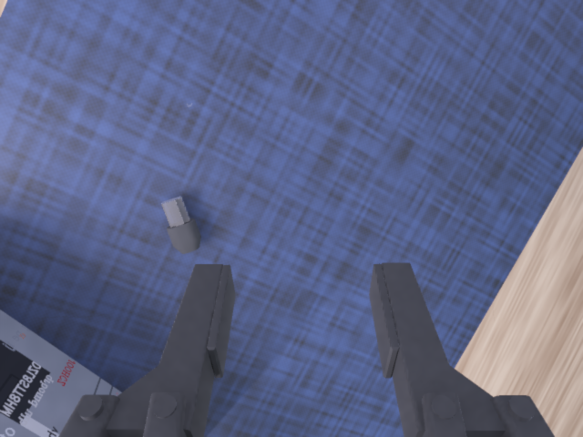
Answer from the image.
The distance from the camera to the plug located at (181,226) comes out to 23.2 cm.
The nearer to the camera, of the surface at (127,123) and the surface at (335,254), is the surface at (127,123).
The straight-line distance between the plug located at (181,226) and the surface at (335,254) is 10.5 cm.
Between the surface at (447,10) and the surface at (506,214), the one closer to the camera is the surface at (447,10).
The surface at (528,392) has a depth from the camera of 34.8 cm.
